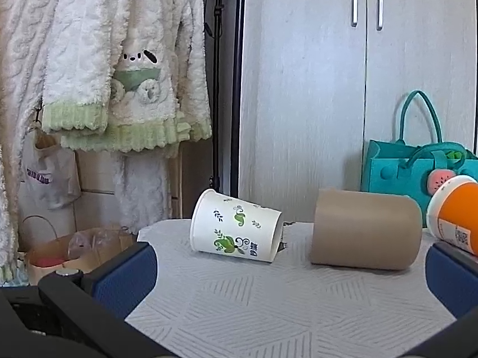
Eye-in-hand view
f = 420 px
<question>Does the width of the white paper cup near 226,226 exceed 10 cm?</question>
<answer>no</answer>
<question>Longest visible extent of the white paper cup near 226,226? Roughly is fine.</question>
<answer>9 cm</answer>
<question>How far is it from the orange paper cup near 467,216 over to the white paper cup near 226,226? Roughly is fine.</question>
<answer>26 cm</answer>
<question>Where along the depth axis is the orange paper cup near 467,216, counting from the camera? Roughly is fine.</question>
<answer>43 cm</answer>
